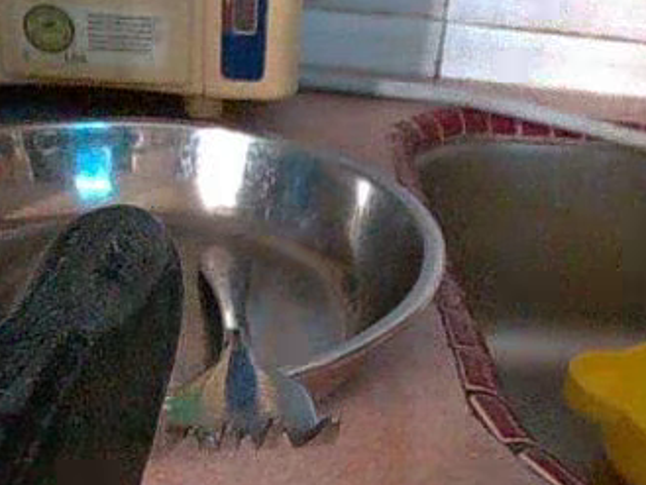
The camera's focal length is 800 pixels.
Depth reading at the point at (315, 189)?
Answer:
As far as I can tell, the point at (315, 189) is 25.6 centimetres from the camera.
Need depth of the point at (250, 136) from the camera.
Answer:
In this image, the depth of the point at (250, 136) is roughly 26.7 centimetres.
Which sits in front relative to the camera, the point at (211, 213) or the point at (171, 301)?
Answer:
Between the point at (211, 213) and the point at (171, 301), the one that comes first in depth is the point at (171, 301).
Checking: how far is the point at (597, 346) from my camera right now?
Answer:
The point at (597, 346) appears at a camera distance of 45.5 centimetres.
